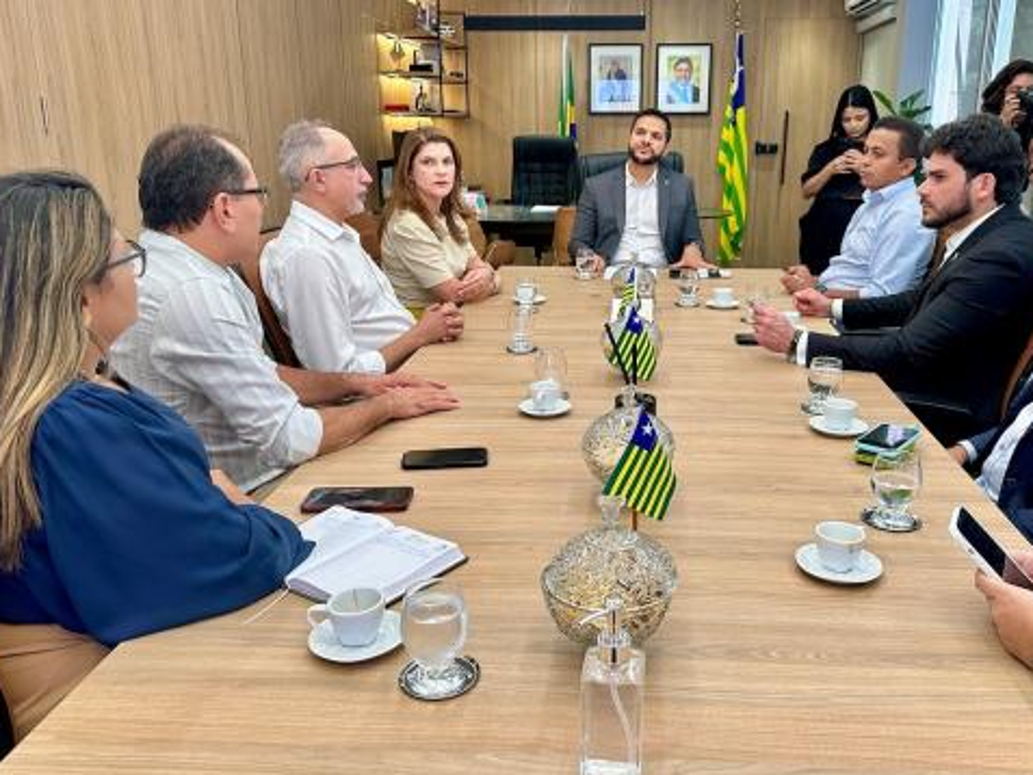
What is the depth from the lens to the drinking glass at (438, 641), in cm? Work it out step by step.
Edges: (435, 582), (435, 702)
Physical size parallel to the image plane ≈ 13.9 cm
Size in the image = 702 - 582 = 120 px
Focal length ≈ 850 px
Depth = focal length * physical size / size in the image = 850 * 13.9 / 120 = 98.5 cm
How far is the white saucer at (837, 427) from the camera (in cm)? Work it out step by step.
Edges: (807, 425), (869, 428)
Physical size parallel to the image plane ≈ 13.3 cm
Size in the image = sqrt((869 - 807)^2 + (428 - 425)^2) = 62 px
Depth = focal length * physical size / size in the image = 850 * 13.3 / 62 = 182.3 cm
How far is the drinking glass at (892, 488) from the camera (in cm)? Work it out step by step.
Edges: (892, 451), (891, 532)
Physical size parallel to the image plane ≈ 13.5 cm
Size in the image = sqrt((892 - 891)^2 + (532 - 451)^2) = 81 px
Depth = focal length * physical size / size in the image = 850 * 13.5 / 81 = 141.7 cm
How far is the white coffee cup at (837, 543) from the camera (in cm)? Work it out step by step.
Edges: (840, 520), (840, 573)
Physical size parallel to the image plane ≈ 7.7 cm
Size in the image = 573 - 520 = 53 px
Depth = focal length * physical size / size in the image = 850 * 7.7 / 53 = 123.5 cm
